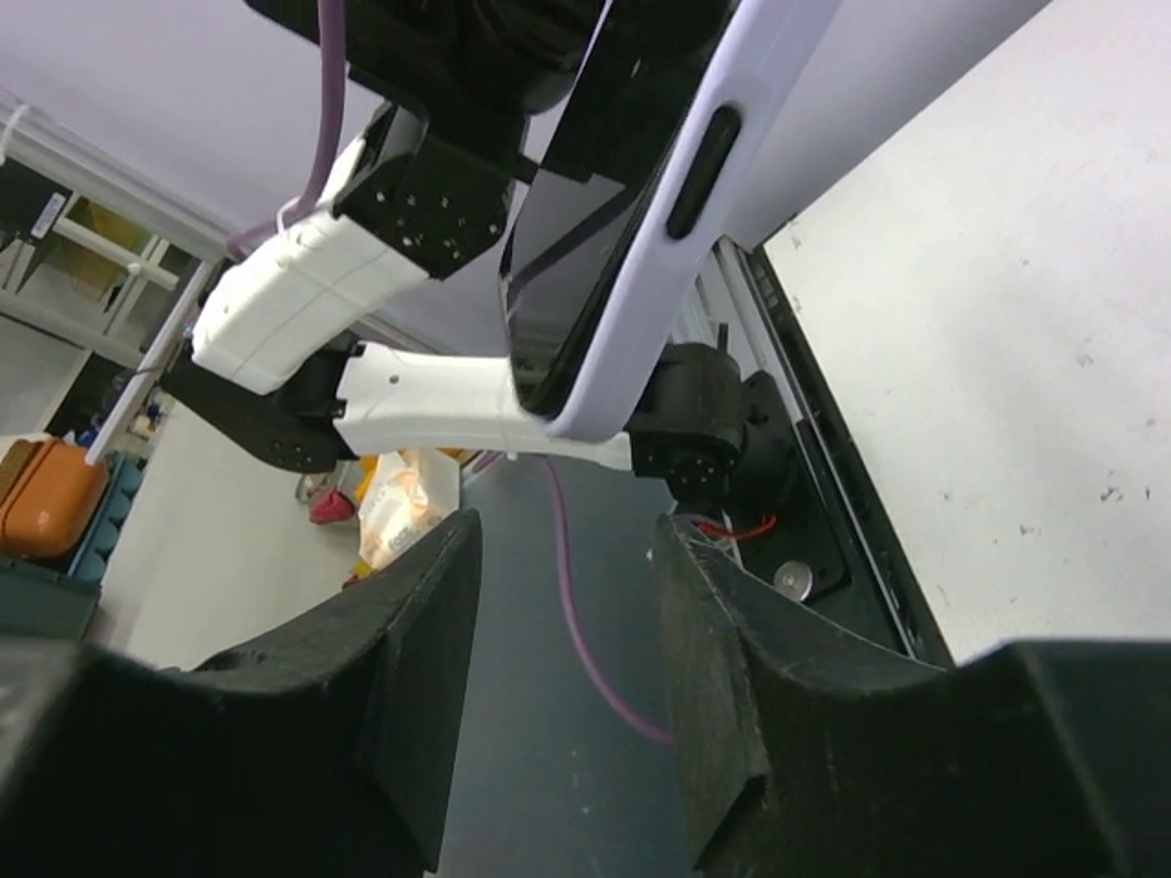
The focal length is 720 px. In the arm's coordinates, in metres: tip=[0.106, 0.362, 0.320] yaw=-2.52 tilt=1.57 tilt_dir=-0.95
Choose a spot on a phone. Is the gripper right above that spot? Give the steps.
Phone: pixel (714, 74)
Where the gripper would land: (1106, 793)
Error right in the picture ≈ 0.077 m (measured in the arm's xy plane; from this camera angle, the point appears left of the landing spot)
Error up in the picture ≈ 0.010 m
Picture right, in the arm's axes = (cos(yaw), sin(yaw)) = (cos(-2.52), sin(-2.52)) = (-0.813, -0.582)
Picture up, in the arm's axes = (-sin(yaw), cos(yaw)) = (0.582, -0.813)
Move = error right × picture right + error up × picture up = 0.077 × (-0.813, -0.582) + 0.010 × (0.582, -0.813) = (-0.057, -0.053) m
Target = tip + move = (0.106, 0.362) + (-0.057, -0.053) = (0.049, 0.309) m
Distance to move = √((-0.057)² + (-0.053)²) = 0.078 m
Lined up (within 0.02 m)? 0.078 ≥ 0.02, so no
